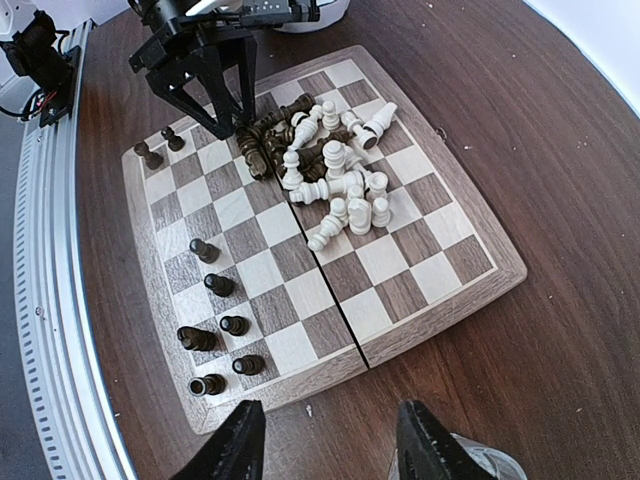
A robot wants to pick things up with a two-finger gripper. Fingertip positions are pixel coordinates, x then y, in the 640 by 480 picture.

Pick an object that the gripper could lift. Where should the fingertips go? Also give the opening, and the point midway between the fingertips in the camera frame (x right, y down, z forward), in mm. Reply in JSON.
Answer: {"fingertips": [[217, 329], [256, 321]], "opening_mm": 31, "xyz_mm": [-64, 64, 234]}

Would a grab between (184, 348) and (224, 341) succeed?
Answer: Yes

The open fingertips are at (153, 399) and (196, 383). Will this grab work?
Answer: No

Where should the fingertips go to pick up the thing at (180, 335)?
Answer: [[187, 351], [221, 330]]

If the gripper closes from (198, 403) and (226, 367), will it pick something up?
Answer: Yes

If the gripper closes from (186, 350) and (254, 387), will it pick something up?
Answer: No

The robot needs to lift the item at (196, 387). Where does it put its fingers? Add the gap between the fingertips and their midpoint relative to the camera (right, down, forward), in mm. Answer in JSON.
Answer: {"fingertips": [[207, 360], [216, 407]], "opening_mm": 35, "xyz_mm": [-82, 106, 220]}

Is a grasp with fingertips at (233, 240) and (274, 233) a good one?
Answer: No

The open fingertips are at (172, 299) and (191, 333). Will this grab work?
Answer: No

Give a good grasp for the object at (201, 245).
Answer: [[181, 262], [231, 242]]

